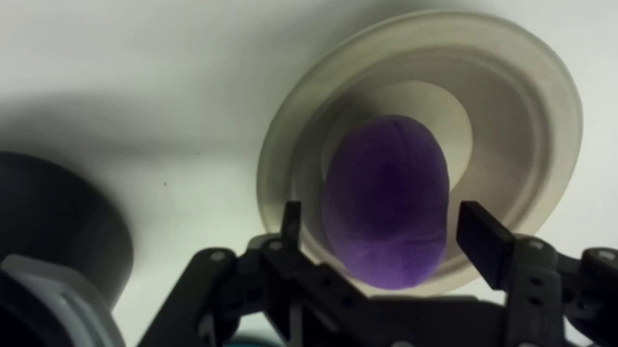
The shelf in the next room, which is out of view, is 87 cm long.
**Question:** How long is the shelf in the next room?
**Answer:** The shelf in the next room is 87 cm long.

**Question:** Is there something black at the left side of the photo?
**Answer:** Yes, there is.

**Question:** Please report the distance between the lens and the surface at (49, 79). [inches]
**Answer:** 6.6 in

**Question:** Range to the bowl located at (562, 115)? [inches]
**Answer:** 6.3 in

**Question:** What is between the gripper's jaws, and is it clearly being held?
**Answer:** A rounded purple object is between the open-looking jaws, but it isn't clear that they are touching it.

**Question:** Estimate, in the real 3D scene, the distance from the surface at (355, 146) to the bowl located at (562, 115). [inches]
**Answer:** 3.9 in

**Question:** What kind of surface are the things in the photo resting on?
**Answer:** They are resting on a plain white surface.

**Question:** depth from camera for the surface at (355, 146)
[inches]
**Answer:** 5.7 in

